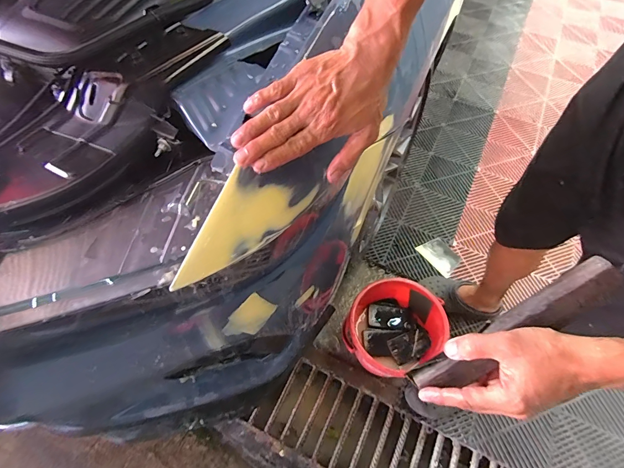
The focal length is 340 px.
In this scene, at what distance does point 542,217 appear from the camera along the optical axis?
24.66 inches

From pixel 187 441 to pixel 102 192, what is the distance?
0.822 m

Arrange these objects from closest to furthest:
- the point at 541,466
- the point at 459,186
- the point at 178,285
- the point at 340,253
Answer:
the point at 178,285 → the point at 340,253 → the point at 541,466 → the point at 459,186

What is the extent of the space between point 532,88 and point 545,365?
189.8 centimetres

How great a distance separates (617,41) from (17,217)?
293.9 cm

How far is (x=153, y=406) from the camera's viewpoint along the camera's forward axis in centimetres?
73.8

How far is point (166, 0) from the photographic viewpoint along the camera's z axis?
0.526 metres

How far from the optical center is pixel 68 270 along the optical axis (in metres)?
0.392

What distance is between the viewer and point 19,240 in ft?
1.289

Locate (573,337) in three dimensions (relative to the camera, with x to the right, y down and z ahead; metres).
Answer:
(0.249, 0.099, 0.316)

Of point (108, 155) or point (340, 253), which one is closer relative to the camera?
point (108, 155)

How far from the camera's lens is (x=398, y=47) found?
13.63 inches

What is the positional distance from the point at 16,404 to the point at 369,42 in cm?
62.8

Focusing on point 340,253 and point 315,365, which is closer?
point 340,253

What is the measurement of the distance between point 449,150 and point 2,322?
152.4cm

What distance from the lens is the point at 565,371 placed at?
0.999 feet

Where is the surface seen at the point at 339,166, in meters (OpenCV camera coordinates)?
(0.032, -0.077, 0.387)

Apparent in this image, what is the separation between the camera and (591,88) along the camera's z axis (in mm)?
477

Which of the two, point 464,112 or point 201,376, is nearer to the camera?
point 201,376

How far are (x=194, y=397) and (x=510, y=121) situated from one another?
1713mm

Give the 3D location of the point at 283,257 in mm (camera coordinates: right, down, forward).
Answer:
(-41, 34, 485)

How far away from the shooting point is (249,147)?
0.364m

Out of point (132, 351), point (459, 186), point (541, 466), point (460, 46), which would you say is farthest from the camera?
point (460, 46)
